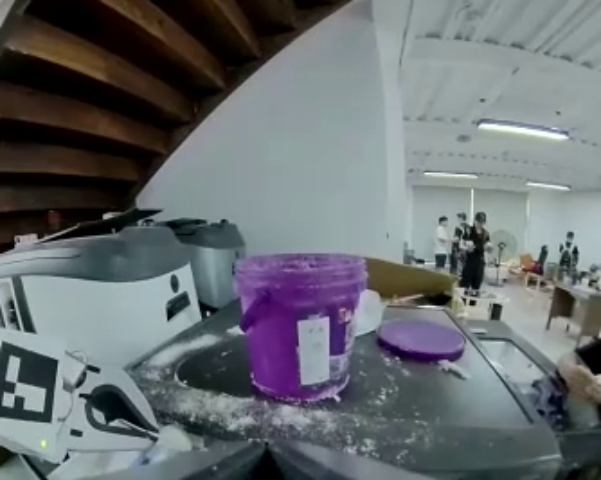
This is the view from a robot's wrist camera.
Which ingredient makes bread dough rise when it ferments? Yeast
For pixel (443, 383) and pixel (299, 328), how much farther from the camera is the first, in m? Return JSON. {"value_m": 0.047}
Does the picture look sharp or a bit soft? A bit soft and blurry
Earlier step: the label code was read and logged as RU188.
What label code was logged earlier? The logged label code was RU188.
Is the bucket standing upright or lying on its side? Standing upright
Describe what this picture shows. A purple bucket stands on a dark surface scattered with white bits, next to a round purple piece, with wooden stairs overhead and people in the room behind.
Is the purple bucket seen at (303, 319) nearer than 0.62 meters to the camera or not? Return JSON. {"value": true}
